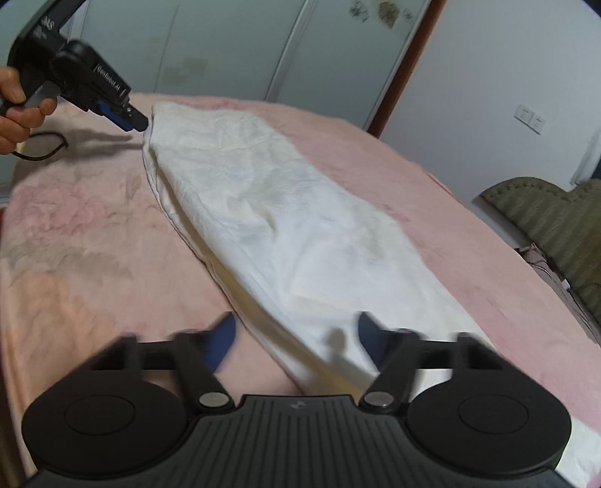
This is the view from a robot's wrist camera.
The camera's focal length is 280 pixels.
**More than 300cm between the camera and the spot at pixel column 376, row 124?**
no

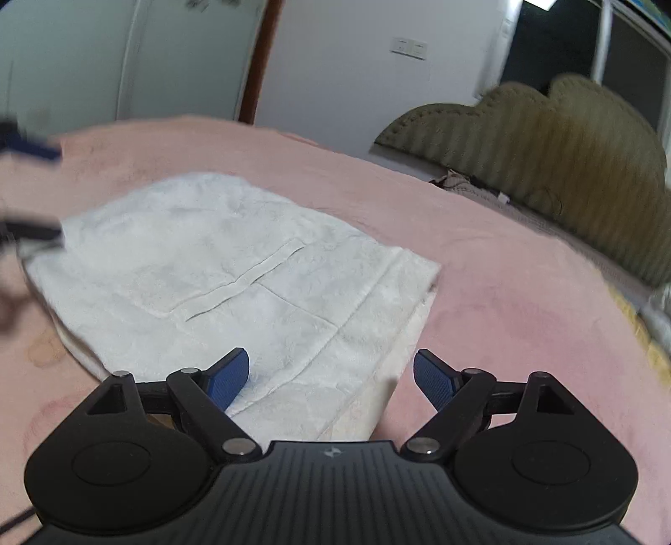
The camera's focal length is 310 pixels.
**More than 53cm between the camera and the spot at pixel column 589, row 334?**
no

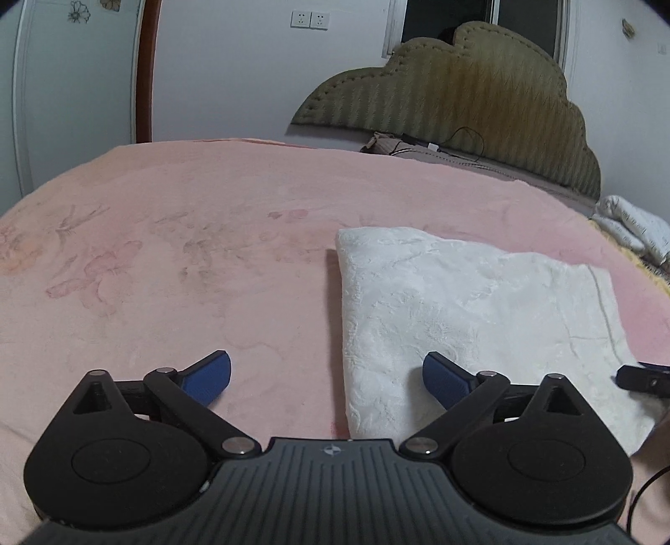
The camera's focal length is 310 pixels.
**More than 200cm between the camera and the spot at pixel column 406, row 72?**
no

